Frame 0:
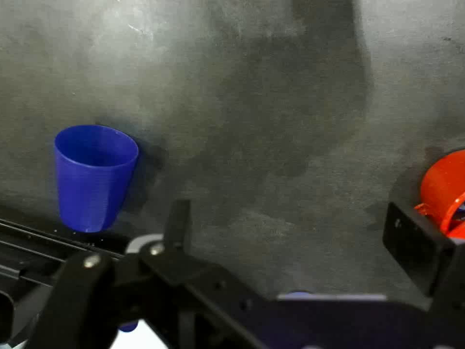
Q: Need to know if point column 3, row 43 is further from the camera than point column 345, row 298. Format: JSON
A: {"result": true}
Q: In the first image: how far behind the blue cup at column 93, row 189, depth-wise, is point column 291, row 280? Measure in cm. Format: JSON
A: {"result_cm": 7.1}
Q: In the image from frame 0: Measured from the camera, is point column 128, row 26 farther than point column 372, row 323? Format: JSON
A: {"result": true}
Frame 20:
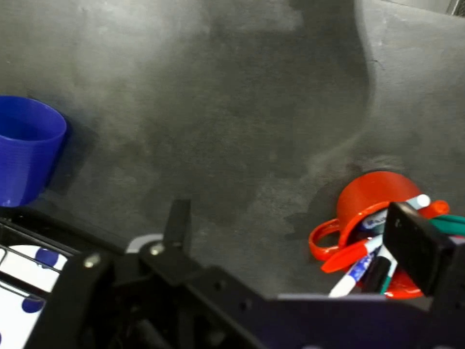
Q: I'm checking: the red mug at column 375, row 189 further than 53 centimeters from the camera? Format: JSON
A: {"result": false}
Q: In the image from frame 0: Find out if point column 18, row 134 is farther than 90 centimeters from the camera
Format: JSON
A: {"result": false}
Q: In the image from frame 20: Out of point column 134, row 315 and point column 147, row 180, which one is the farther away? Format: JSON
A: {"result": "point column 147, row 180"}
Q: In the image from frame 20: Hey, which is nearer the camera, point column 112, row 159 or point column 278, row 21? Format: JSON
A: {"result": "point column 278, row 21"}
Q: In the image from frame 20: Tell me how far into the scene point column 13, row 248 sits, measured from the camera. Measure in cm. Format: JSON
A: {"result_cm": 39.9}
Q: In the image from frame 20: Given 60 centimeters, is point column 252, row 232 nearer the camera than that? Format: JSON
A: {"result": true}
